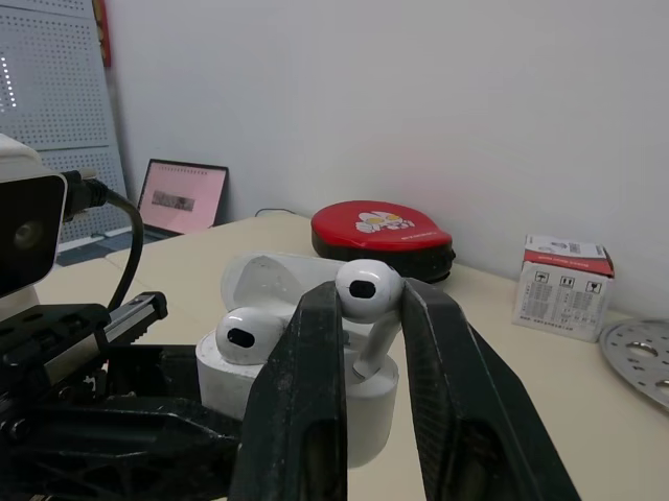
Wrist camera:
The real-world distance between the case at column 370, row 421 and pixel column 293, row 272 is approximately 4 centimeters.
The image puts pixel column 36, row 182 at a depth of 12 centimeters.
The case at column 370, row 421 appears at a camera distance of 10 centimeters.
The segment joining pixel column 269, row 343 and pixel column 433, row 254 has a length of 47 centimeters.
In this image, the depth of pixel column 293, row 272 is roughly 12 centimeters.
Between pixel column 497, row 316 and pixel column 385, row 230, the lens is nearest to pixel column 497, row 316.
The image puts pixel column 433, row 254 at a depth of 56 centimeters.
